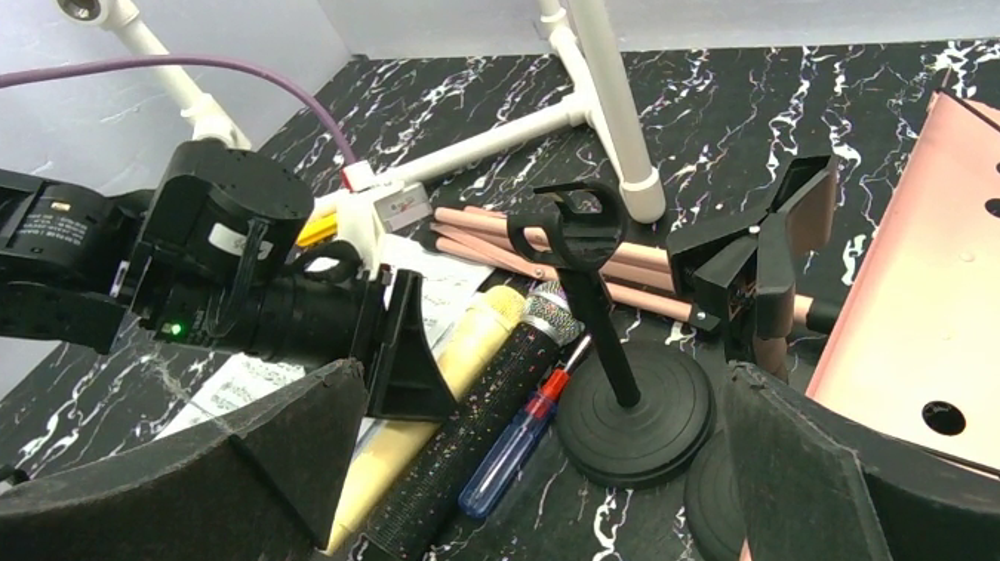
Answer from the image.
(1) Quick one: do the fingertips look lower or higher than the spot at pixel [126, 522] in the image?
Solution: Higher.
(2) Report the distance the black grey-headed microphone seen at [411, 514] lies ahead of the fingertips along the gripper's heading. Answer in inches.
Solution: 3.2 inches.
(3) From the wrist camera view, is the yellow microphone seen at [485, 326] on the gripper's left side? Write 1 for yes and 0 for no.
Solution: 1
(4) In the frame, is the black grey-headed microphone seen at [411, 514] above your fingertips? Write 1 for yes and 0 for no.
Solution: 0.
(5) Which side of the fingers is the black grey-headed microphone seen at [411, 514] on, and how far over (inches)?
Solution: 3.8 inches left.
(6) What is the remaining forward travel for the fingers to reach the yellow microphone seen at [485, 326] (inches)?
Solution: 8.8 inches.
